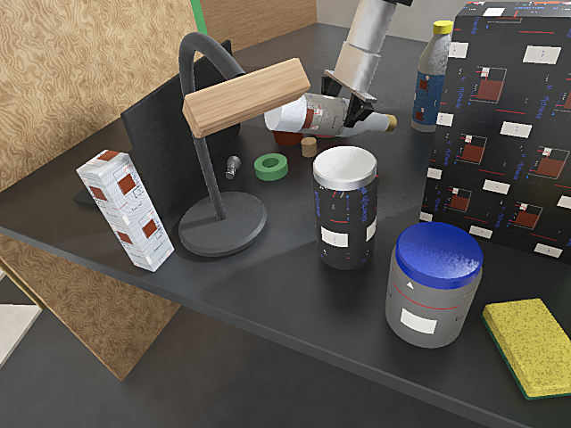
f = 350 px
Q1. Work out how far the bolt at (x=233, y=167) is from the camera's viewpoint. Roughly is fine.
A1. about 66 centimeters

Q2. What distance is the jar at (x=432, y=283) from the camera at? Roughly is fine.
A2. about 31 centimeters

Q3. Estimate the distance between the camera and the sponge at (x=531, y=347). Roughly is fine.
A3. about 34 centimeters

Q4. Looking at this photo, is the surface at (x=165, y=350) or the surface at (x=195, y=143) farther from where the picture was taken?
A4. the surface at (x=165, y=350)

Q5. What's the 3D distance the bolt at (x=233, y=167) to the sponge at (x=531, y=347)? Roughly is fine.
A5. about 51 centimeters

